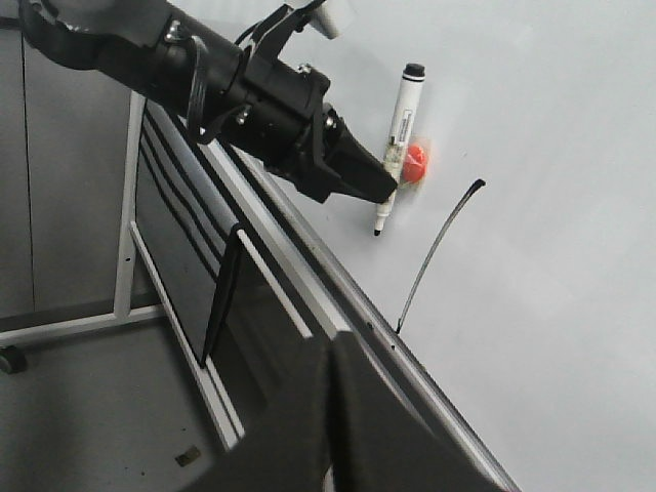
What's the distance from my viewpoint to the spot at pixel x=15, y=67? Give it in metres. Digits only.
0.803
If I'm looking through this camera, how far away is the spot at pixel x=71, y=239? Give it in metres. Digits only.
1.055
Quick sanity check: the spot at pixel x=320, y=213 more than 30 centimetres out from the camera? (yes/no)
yes
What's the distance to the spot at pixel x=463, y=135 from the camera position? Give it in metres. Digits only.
0.340
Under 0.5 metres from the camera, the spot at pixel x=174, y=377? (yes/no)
no
